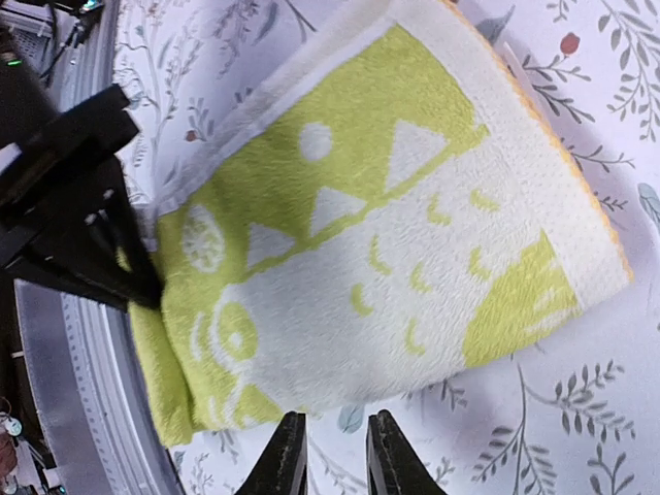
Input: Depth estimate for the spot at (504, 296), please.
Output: 3.6 in
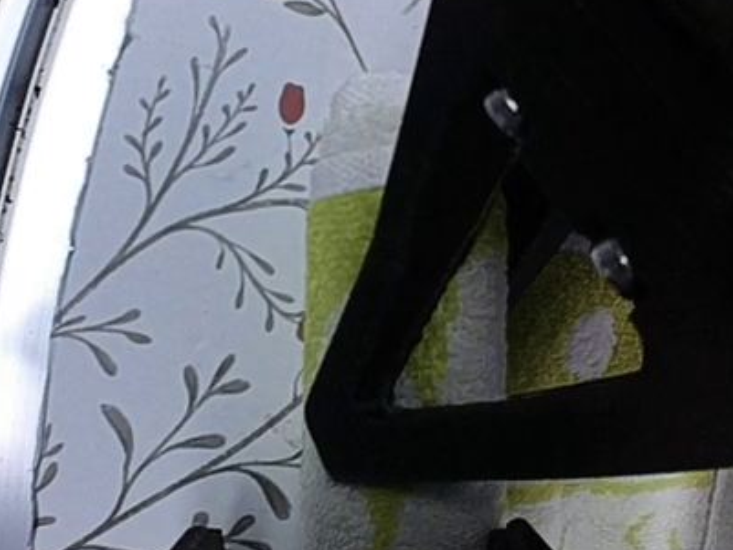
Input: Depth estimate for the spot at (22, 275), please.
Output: 4.3 in
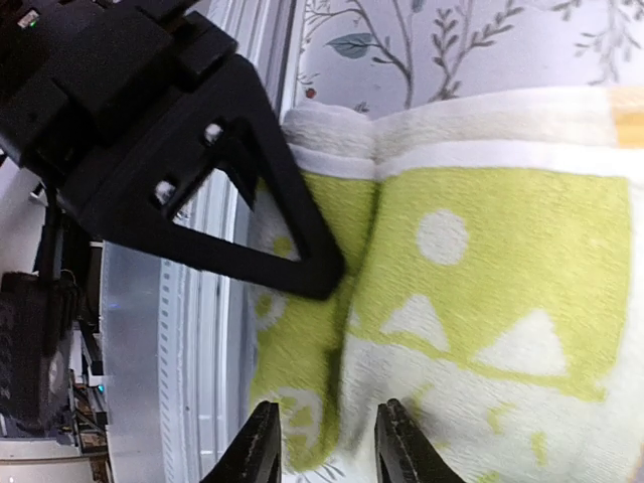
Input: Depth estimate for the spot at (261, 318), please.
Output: 4.3 in
